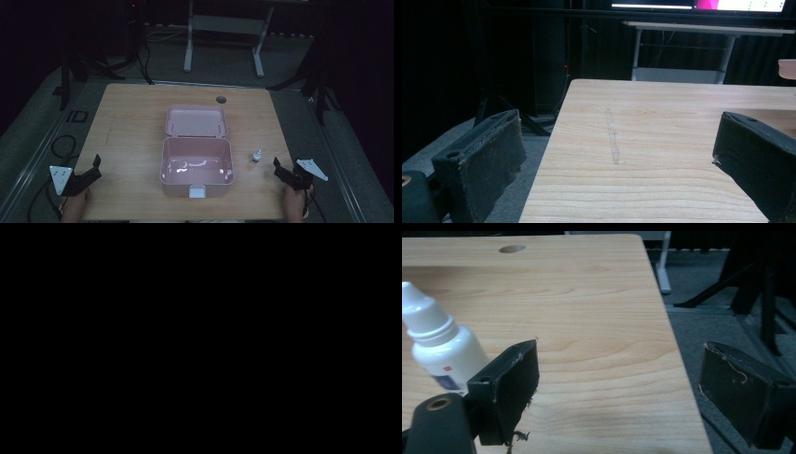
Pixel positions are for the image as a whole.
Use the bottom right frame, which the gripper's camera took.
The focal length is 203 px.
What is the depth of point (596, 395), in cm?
14.3
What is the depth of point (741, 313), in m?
1.071
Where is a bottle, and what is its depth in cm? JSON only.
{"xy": [441, 346], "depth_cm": 10.7}
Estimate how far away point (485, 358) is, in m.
0.134
